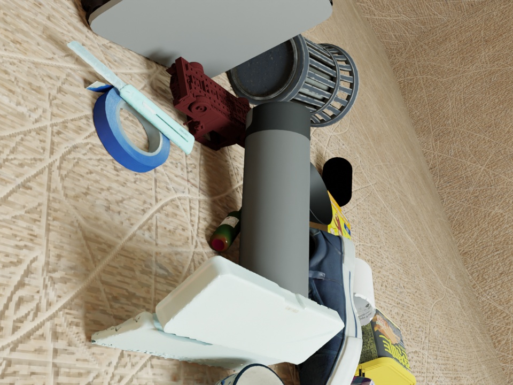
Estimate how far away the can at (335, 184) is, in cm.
100.5
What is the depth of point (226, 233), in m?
0.596
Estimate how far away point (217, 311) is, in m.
0.402
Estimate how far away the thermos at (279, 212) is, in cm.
59.3
